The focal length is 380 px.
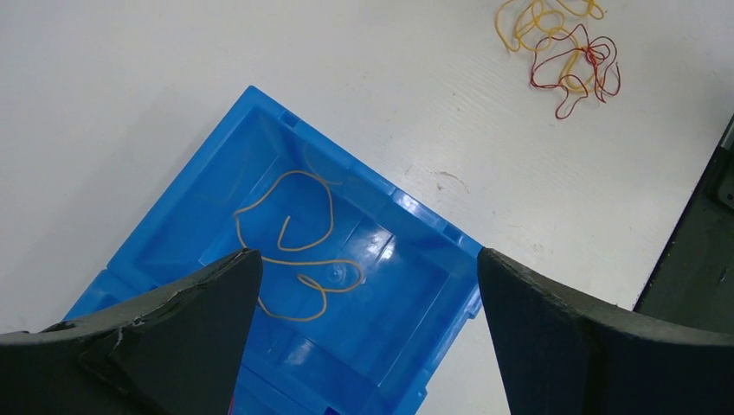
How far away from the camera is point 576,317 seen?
7.9 cm

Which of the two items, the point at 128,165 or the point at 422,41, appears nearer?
the point at 128,165

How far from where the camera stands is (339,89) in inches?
14.89

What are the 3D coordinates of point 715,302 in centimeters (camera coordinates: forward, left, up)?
(38.6, -35.8, -9.5)

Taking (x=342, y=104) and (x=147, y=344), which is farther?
(x=342, y=104)

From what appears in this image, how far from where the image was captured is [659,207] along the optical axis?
1.291ft

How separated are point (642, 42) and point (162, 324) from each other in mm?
529

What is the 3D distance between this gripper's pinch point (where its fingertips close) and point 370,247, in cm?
21.0

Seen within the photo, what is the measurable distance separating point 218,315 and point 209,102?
0.312m

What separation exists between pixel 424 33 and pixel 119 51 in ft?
1.005

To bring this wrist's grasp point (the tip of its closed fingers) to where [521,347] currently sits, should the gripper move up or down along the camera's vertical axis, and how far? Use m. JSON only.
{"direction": "down", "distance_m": 0.020}

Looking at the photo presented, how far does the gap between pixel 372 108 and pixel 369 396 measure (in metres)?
0.264

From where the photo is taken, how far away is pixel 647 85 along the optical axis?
16.15 inches

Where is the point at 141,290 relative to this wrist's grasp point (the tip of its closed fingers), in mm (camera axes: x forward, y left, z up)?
(84, 143, -31)

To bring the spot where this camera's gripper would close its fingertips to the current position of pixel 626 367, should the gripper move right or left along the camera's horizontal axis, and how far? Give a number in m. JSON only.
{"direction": "right", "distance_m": 0.044}

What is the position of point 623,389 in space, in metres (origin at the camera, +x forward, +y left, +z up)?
(0.063, -0.043, -0.030)

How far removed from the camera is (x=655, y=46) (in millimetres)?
417

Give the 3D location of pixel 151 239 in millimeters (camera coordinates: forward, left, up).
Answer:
(240, 142, -19)

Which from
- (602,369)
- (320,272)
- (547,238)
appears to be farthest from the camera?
(547,238)

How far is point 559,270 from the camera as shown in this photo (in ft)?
1.231

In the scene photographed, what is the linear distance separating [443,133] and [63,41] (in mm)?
383

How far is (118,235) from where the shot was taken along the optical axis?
1.124 ft

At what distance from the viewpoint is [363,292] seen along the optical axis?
35.3 centimetres

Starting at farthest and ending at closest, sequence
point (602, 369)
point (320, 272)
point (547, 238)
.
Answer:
point (547, 238)
point (320, 272)
point (602, 369)

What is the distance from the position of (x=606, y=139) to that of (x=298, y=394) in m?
0.389

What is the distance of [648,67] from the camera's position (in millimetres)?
413

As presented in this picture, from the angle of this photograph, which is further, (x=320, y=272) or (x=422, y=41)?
(x=422, y=41)
